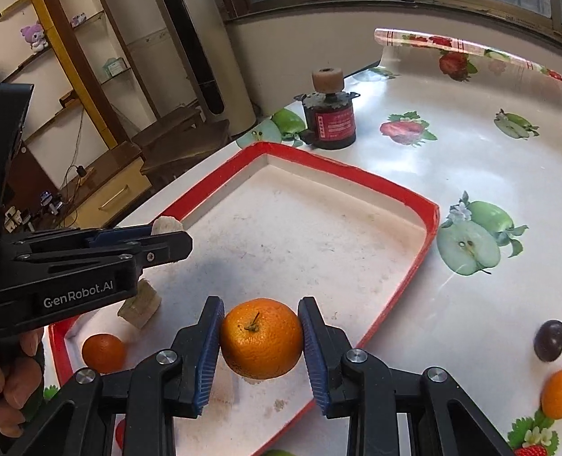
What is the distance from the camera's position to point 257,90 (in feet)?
6.433

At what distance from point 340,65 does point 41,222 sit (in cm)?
204.9

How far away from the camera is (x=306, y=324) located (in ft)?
0.331

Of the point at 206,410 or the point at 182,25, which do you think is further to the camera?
the point at 182,25

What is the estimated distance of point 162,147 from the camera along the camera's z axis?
1.151 m

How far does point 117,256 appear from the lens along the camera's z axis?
0.113 metres

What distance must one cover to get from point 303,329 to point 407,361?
89 millimetres

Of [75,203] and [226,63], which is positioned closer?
[75,203]

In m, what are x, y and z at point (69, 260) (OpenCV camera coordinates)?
(-0.094, 0.014, 0.096)

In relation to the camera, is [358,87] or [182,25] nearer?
[358,87]

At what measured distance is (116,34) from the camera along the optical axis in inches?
47.02

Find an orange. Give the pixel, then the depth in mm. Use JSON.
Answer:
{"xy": [261, 338], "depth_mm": 100}

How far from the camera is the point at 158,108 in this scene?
179.7cm

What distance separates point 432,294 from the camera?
17.0 cm

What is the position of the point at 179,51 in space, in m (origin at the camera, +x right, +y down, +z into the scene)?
(-0.655, -1.191, 1.490)

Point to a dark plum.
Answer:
(550, 339)

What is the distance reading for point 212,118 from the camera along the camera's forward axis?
183.8cm

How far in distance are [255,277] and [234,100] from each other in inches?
74.31

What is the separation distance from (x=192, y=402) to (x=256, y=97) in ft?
7.419
